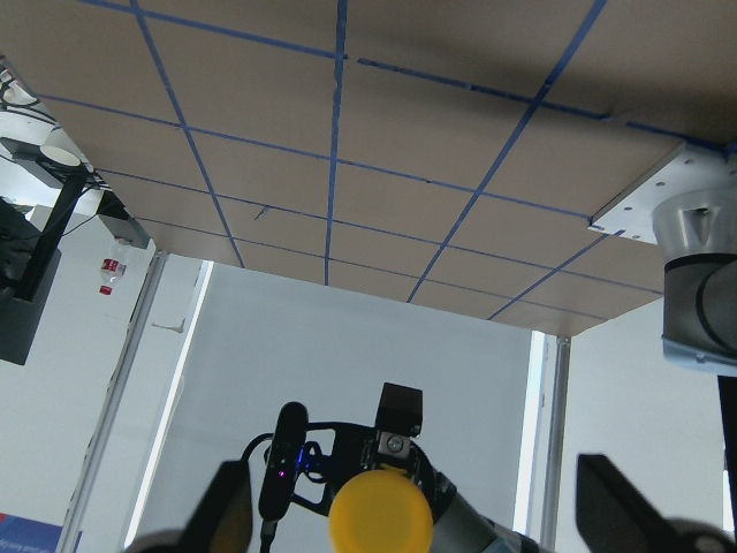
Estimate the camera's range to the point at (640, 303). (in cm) 118.8
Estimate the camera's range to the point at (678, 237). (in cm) 73.2
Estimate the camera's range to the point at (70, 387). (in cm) 258.3
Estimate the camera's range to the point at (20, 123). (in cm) 108.6
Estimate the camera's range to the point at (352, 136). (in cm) 78.2
